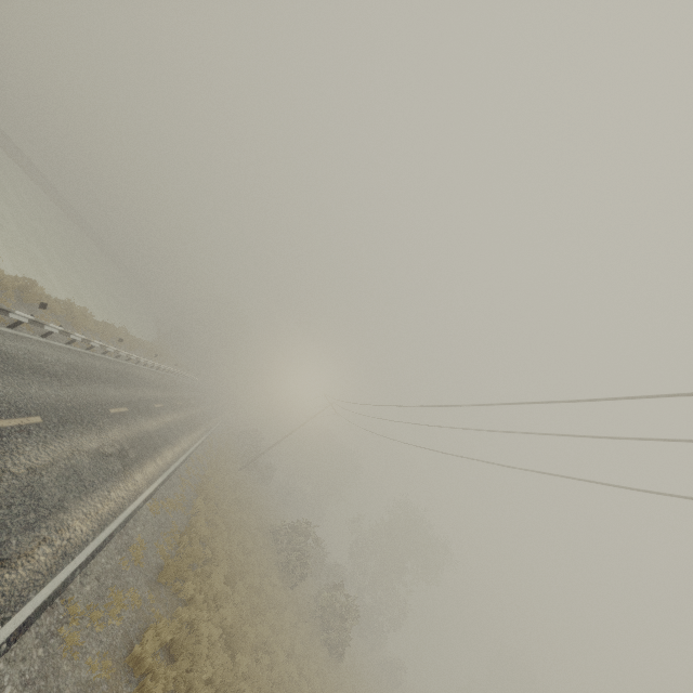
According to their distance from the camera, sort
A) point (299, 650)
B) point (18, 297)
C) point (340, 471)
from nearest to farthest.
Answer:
point (18, 297), point (299, 650), point (340, 471)

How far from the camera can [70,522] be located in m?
8.26

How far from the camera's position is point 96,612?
24.1ft

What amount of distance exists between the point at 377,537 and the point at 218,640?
107 ft

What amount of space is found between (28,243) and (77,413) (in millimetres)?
19745

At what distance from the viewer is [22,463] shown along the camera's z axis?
7957 millimetres

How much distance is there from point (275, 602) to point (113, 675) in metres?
13.6

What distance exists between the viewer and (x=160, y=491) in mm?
14719

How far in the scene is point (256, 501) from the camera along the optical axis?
3275 cm

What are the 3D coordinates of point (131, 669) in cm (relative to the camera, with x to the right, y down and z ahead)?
(-456, 686, 736)

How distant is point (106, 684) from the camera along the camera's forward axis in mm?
6602

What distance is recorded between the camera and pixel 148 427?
18.0 metres

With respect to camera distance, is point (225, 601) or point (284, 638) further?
point (284, 638)

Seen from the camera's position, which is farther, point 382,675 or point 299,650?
point 382,675

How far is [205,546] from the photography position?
1545 cm

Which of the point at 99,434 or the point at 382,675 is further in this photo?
the point at 382,675

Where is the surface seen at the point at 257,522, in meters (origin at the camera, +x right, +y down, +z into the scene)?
(-7.05, 13.88, 27.33)

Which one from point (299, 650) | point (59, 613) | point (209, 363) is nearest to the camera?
point (59, 613)

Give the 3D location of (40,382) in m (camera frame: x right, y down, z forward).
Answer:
(-9.78, 1.16, 11.08)

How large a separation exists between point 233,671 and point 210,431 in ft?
91.7
